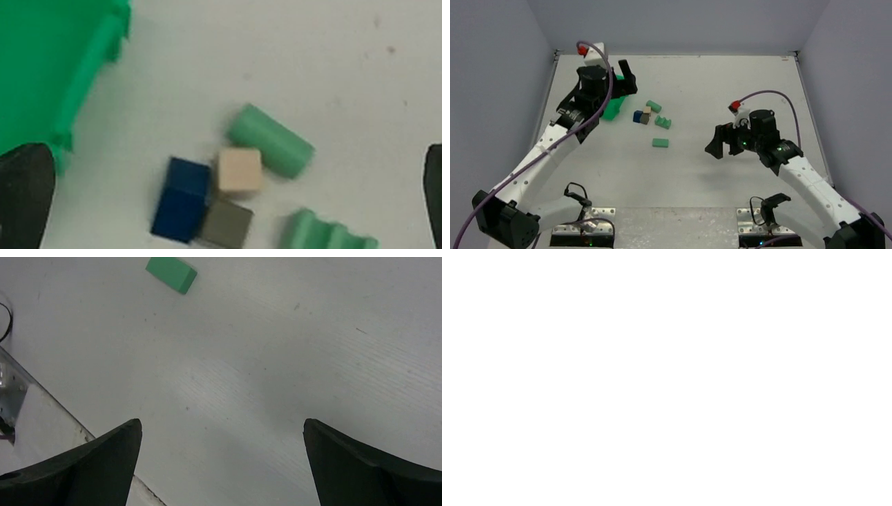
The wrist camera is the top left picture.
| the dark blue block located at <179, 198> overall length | 5cm |
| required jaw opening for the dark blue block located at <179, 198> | 3cm |
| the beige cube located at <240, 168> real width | 3cm |
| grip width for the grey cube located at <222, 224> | 3cm |
